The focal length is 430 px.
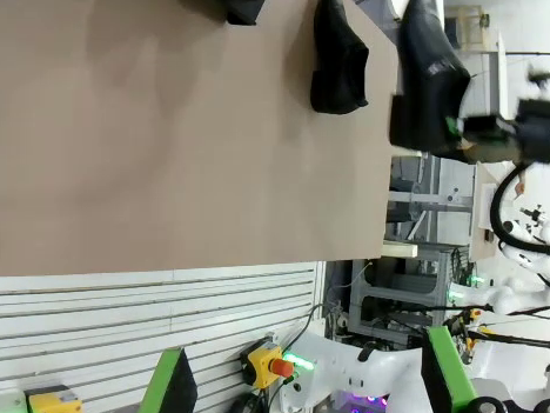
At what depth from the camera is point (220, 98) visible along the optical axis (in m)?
0.60

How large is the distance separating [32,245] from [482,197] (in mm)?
2665

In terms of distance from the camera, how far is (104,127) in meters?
0.46

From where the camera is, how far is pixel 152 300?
69.6 cm

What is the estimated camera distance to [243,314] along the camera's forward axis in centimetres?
88.8

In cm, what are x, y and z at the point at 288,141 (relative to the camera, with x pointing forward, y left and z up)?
(74.4, -2.3, 11.4)

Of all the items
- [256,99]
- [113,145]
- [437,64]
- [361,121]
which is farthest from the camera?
[361,121]

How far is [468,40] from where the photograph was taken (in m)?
4.21

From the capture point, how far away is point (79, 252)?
1.441ft

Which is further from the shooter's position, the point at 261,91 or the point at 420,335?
the point at 420,335

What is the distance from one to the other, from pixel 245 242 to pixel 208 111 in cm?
21.4

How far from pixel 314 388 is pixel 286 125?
24.40 inches

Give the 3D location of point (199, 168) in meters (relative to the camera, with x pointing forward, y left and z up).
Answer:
(0.580, 0.104, 0.052)

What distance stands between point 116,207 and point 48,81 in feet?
0.54

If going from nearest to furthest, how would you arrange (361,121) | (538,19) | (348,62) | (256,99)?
1. (256,99)
2. (348,62)
3. (361,121)
4. (538,19)

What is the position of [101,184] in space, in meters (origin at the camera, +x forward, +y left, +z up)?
(0.459, 0.197, 0.027)

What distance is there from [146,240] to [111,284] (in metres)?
0.17

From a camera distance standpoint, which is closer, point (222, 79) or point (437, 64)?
point (437, 64)

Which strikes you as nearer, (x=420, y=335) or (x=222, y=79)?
(x=222, y=79)

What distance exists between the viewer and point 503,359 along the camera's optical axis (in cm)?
269.4

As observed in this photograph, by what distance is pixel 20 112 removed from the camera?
1.220ft

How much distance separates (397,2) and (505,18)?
12.286 ft

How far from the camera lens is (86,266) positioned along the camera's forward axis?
0.45 meters
